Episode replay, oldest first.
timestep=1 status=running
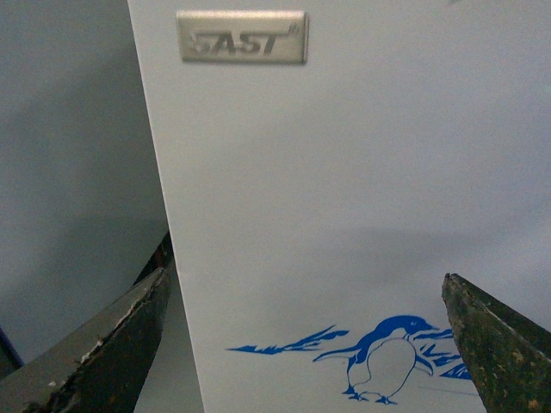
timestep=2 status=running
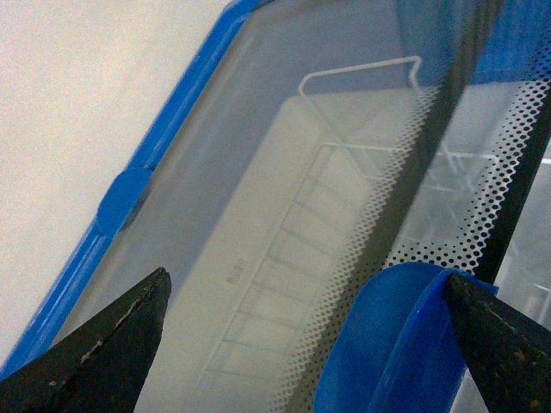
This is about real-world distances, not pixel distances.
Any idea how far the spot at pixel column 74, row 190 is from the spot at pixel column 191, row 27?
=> Roughly 24.2 centimeters.
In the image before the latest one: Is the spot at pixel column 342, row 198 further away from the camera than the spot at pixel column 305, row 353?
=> no
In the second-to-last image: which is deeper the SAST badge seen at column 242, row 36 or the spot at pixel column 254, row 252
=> The farther one is the spot at pixel column 254, row 252.
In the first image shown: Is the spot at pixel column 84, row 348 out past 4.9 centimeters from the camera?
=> yes
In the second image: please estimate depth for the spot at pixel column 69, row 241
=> The spot at pixel column 69, row 241 sits about 37.5 centimeters away.
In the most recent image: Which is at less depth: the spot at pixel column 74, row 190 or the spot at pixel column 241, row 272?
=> The spot at pixel column 74, row 190 is in front.
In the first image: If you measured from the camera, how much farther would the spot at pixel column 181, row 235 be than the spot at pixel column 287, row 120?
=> By about 5.6 centimeters.
